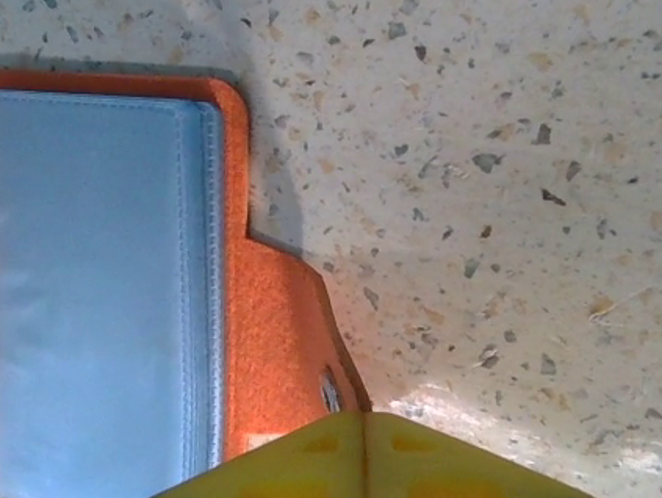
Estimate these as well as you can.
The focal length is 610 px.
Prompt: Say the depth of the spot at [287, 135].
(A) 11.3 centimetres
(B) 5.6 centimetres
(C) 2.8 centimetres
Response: A

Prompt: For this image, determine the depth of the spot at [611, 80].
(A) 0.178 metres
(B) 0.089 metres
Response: B

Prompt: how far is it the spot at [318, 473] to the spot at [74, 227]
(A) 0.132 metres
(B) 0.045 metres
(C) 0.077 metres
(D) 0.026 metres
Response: C

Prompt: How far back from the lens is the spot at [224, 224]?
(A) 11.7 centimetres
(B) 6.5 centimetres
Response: A

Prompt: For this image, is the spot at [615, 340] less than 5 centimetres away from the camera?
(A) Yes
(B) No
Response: B

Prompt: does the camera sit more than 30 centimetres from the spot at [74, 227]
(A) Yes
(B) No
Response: B

